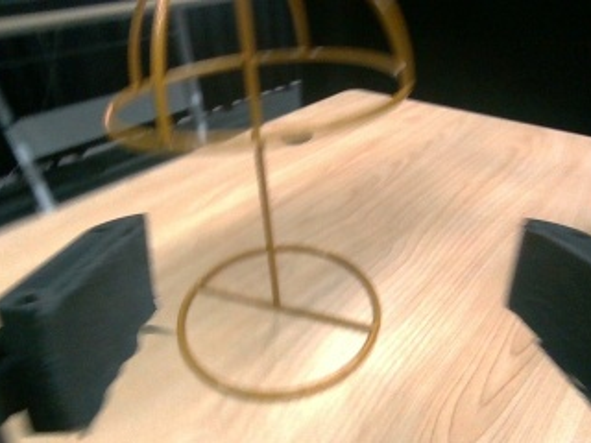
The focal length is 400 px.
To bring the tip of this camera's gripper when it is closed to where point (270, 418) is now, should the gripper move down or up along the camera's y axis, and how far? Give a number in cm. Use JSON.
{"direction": "down", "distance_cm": 11.5}

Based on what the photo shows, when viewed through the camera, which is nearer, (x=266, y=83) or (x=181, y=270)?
(x=181, y=270)

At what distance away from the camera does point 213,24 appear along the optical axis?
2.28 m

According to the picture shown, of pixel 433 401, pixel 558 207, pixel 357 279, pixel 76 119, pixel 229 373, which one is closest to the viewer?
pixel 433 401

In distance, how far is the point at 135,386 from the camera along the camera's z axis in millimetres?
273

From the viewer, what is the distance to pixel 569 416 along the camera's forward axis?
0.24 metres

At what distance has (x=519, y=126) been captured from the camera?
604 mm

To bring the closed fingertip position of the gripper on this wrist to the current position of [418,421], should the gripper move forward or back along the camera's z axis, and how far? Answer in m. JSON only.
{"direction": "forward", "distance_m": 0.126}

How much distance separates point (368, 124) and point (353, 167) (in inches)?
5.98

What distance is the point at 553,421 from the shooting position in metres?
0.23

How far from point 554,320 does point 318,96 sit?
1.72 m

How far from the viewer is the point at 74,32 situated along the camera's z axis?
1.66 m

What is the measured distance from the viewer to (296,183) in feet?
1.63

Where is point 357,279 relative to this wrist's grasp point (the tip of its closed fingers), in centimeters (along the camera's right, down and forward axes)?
(4.4, 4.3, 23.3)

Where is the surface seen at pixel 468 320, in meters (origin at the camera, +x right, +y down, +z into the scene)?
(0.130, 0.074, 0.301)

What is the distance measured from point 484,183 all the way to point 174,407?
0.40 metres

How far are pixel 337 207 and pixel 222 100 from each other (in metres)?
2.29

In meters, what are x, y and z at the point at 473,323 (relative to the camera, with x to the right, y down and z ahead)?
(0.133, 0.077, 0.299)

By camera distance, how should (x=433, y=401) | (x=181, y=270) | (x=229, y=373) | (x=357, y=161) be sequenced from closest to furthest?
1. (x=433, y=401)
2. (x=229, y=373)
3. (x=181, y=270)
4. (x=357, y=161)

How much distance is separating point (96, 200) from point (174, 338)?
0.878ft

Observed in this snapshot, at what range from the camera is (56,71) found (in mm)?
1701

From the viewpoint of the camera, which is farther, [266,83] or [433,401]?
[266,83]

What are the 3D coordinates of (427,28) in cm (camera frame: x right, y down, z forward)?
(41.4, -60.7, 125.6)

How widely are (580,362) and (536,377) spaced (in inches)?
8.79

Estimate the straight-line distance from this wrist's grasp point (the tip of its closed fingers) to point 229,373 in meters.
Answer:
0.20

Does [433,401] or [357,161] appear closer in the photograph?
[433,401]

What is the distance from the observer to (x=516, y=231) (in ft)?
1.28
